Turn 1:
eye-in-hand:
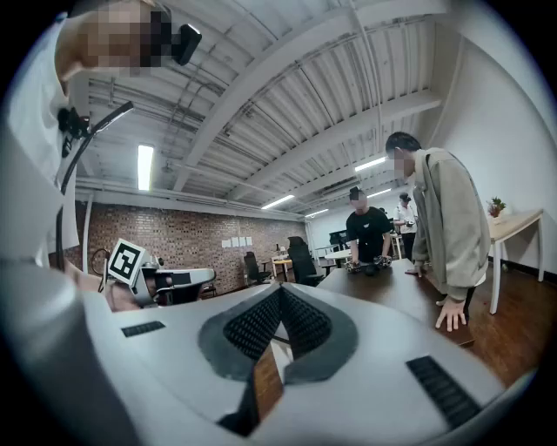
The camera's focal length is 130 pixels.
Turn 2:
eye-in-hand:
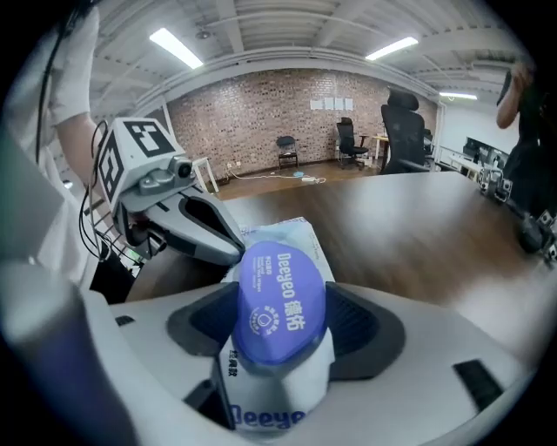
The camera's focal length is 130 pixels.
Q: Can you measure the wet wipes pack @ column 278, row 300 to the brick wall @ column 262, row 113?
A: Approximately 3.36 metres.
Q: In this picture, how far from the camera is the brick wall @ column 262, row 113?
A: Approximately 2.43 metres.
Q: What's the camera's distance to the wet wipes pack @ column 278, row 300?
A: Approximately 0.09 metres.
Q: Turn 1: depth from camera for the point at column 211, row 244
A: Approximately 3.29 metres.
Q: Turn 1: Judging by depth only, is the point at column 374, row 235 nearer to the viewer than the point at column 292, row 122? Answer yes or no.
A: Yes.
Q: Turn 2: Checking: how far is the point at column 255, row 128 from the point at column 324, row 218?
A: Approximately 3.21 metres.
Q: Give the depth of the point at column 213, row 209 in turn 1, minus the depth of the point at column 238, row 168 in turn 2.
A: 0.49 metres.
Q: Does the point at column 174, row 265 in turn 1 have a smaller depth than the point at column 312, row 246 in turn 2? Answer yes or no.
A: No.
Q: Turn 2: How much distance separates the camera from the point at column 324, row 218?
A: Approximately 0.21 metres.
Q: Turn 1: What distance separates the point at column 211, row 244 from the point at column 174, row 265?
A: Approximately 1.08 metres.
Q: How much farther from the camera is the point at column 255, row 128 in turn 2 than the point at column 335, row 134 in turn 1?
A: 0.69 metres.
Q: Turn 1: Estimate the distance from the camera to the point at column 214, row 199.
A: Approximately 3.17 metres.
